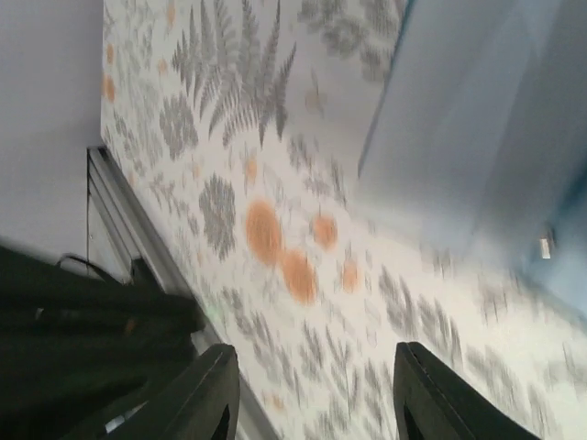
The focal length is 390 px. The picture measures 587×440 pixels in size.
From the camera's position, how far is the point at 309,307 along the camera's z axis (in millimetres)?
224

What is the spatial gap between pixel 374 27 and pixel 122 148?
0.368 meters

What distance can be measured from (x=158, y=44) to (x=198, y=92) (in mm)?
82

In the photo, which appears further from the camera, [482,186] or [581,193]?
[482,186]

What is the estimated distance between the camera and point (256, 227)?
25.6cm

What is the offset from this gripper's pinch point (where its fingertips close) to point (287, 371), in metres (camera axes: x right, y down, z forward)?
(-0.011, 0.063, 0.158)

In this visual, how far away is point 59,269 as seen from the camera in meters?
0.117

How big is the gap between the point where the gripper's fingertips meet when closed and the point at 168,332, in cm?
5.3

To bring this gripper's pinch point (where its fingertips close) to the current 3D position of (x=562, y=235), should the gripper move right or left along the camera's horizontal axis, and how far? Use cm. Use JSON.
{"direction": "right", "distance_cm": 7.1}

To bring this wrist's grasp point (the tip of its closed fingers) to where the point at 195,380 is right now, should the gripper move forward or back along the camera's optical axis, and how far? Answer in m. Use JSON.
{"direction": "back", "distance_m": 0.022}

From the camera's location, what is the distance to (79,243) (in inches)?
25.67

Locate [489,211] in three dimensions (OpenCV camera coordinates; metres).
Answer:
(0.067, -0.003, 0.131)

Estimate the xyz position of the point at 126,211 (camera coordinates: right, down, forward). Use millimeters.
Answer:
(-196, -10, 472)

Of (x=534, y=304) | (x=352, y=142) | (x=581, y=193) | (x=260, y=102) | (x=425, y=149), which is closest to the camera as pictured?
(x=581, y=193)

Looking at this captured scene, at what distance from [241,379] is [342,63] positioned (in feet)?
0.790

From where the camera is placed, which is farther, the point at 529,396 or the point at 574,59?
the point at 529,396

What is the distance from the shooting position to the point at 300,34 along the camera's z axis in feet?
0.650

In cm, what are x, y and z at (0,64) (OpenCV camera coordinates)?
(-32.0, -17.0, 44.5)

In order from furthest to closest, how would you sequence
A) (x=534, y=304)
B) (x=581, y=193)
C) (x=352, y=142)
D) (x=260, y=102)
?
(x=260, y=102) > (x=352, y=142) > (x=534, y=304) > (x=581, y=193)

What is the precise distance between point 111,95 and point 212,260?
0.862 feet

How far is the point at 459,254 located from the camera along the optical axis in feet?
0.479

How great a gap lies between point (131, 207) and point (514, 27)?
0.427 metres

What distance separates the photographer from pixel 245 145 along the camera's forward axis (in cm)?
25.2

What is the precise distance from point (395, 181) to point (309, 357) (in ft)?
0.403

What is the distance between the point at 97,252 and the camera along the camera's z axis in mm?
611

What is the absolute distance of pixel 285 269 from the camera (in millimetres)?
237

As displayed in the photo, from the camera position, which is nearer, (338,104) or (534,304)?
(534,304)
